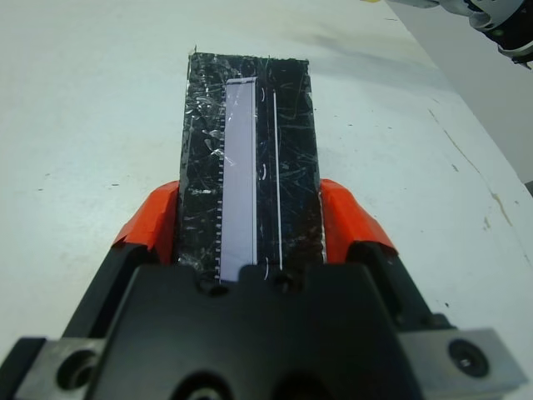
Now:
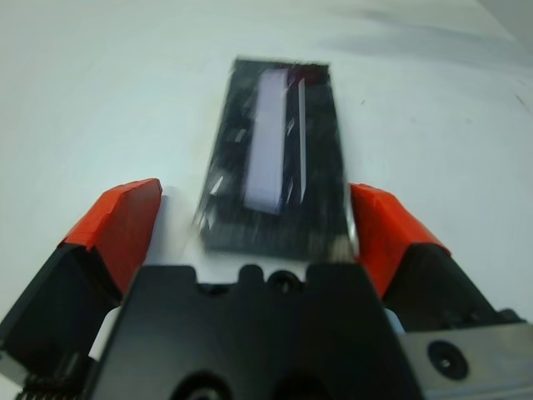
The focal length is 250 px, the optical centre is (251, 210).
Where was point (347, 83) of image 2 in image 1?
hidden
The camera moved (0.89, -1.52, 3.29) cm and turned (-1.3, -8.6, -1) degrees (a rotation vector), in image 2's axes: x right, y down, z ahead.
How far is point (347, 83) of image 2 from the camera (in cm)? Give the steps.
Match in image 1: hidden, so can't triangulate
Estimated depth ≈ 18.4 cm
